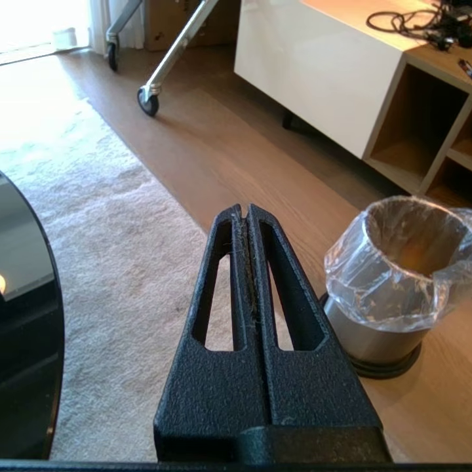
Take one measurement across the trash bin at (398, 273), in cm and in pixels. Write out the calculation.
Physical size: about 21.5 cm
Opposite edges: (346, 227), (445, 315)
Size in the image = sqrt((445 - 346)^2 + (315 - 227)^2) = 132 px
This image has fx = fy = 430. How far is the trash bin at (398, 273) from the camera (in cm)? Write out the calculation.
Depth = focal length * physical size / size in the image = 430 * 21.5 / 132 = 70.0 cm
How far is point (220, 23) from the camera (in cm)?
188.9
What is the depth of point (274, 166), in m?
1.34
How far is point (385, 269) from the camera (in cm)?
66.9
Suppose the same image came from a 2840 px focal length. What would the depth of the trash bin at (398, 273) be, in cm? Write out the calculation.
Depth = focal length * physical size / size in the image = 2840 * 21.5 / 132 = 462.6 cm
